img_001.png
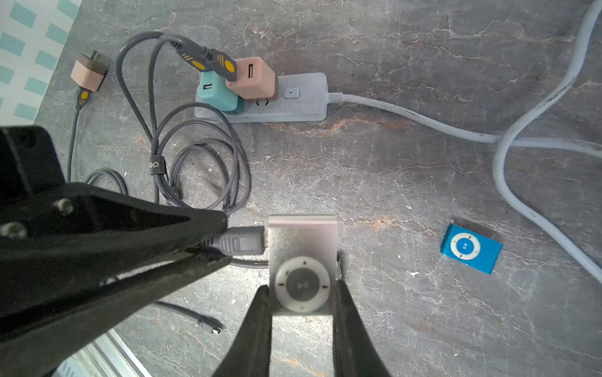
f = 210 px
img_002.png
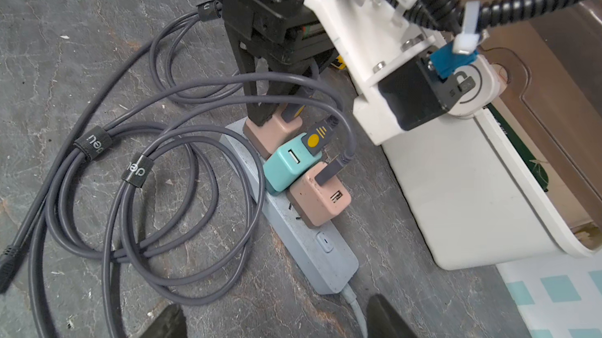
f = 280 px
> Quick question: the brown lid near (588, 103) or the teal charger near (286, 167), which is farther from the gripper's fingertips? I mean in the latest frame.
the brown lid
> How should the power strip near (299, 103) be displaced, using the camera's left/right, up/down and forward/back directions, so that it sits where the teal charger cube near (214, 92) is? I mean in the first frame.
left: 8.7 centimeters, up: 0.4 centimeters, back: 2.1 centimeters
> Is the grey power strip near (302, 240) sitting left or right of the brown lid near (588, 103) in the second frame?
left
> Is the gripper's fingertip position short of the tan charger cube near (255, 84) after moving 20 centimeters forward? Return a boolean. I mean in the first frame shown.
false
